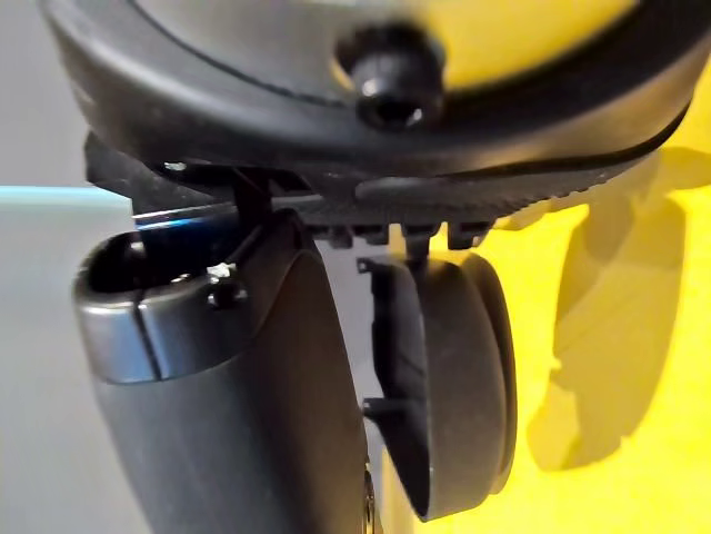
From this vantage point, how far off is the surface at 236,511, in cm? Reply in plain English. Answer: The surface at 236,511 has a depth from the camera of 5.6 cm.
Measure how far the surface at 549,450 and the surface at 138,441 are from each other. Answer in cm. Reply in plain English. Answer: distance from the surface at 549,450 to the surface at 138,441 is roughly 14.2 cm
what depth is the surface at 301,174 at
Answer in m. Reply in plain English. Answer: The depth of the surface at 301,174 is 0.060 m.
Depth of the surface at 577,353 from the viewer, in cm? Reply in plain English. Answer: Measured from the camera, the surface at 577,353 is 12.1 cm away.
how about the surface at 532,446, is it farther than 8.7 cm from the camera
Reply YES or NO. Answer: YES.
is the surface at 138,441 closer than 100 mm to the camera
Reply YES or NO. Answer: YES.
